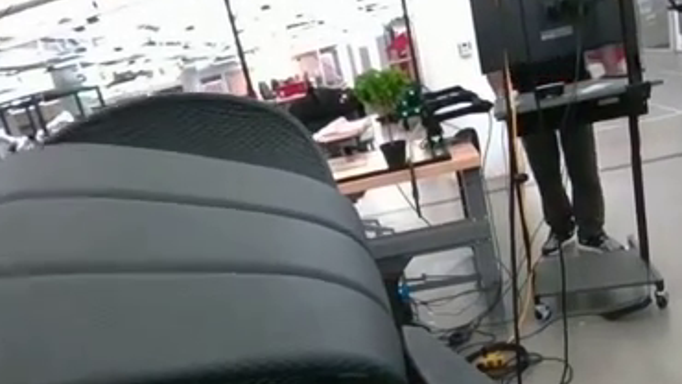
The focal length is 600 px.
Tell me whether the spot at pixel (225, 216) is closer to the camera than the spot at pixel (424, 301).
Yes
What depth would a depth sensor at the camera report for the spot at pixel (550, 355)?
2.38 metres
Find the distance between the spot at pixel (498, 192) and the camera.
2.79 metres
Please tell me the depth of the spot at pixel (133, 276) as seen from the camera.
0.09 metres
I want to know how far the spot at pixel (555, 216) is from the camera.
2.75 metres
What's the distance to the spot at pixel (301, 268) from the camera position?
0.10 metres
